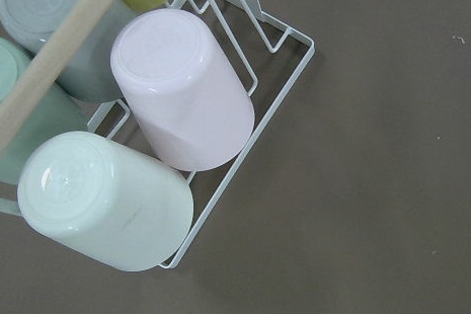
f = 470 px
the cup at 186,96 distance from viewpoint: 0.257 metres.
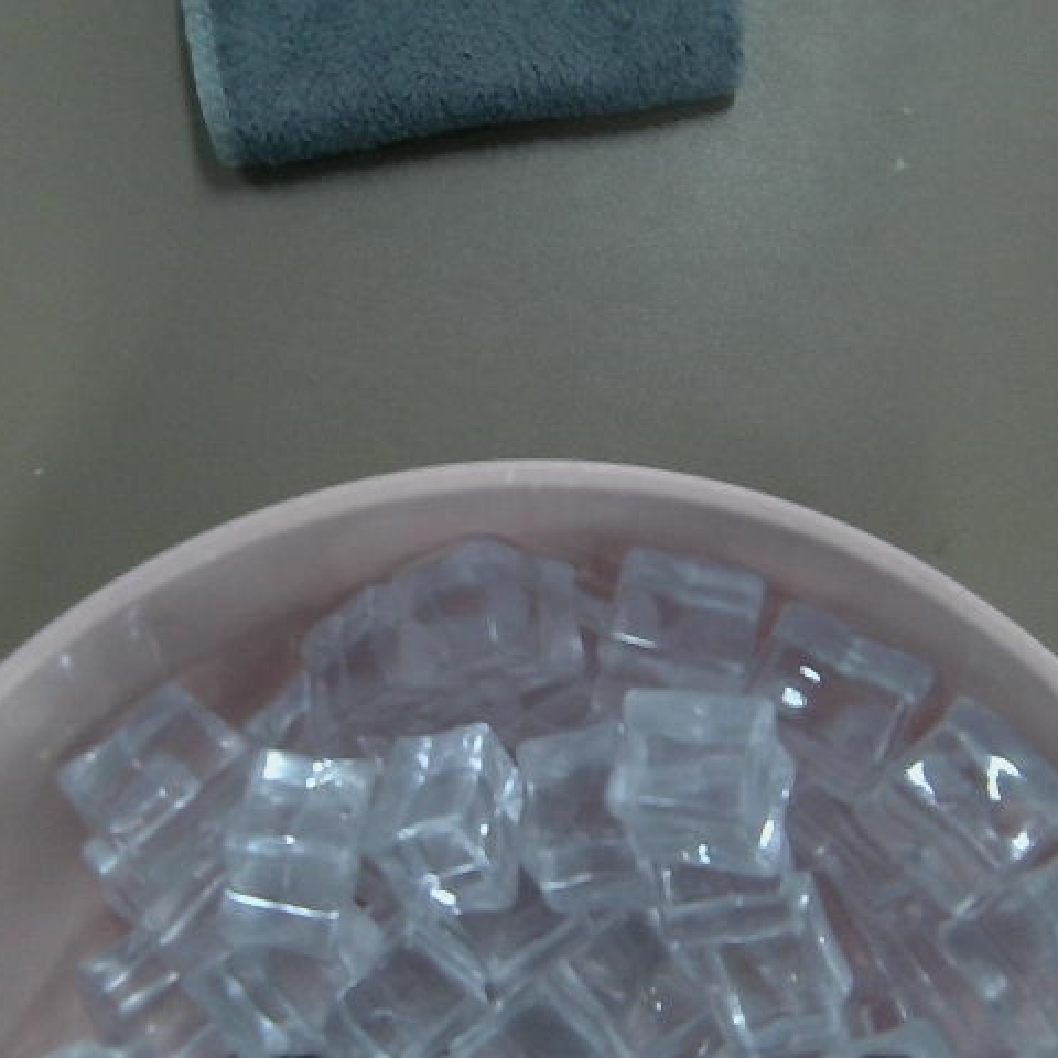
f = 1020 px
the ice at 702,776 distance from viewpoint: 0.155 metres.
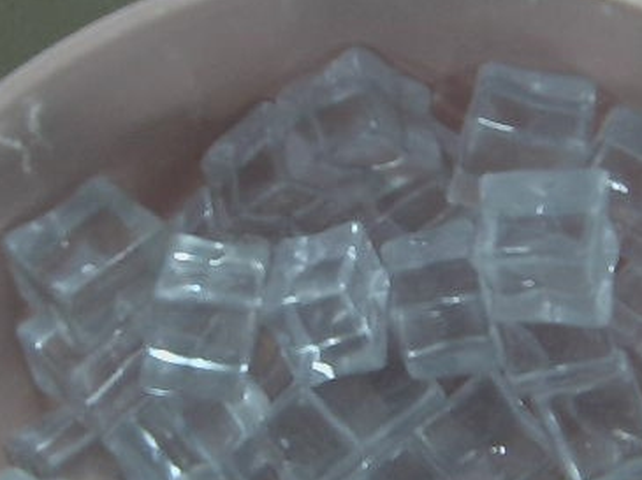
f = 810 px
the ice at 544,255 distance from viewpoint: 0.150 metres.
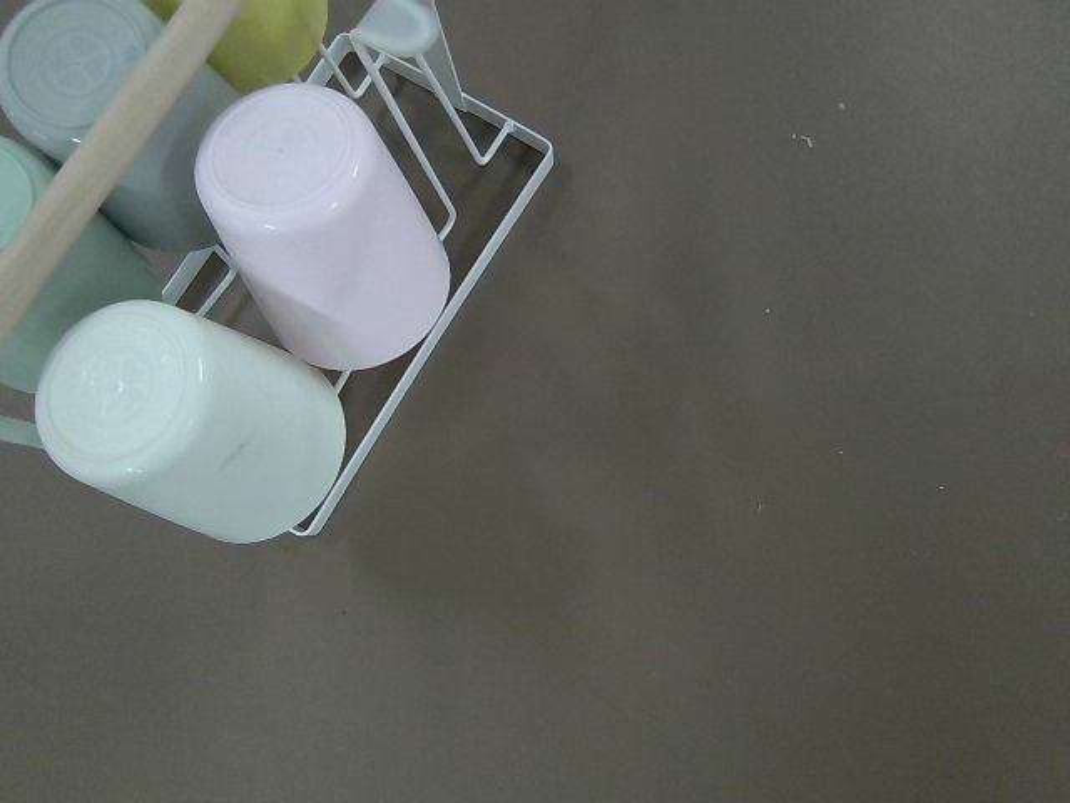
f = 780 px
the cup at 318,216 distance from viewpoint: 0.233 metres.
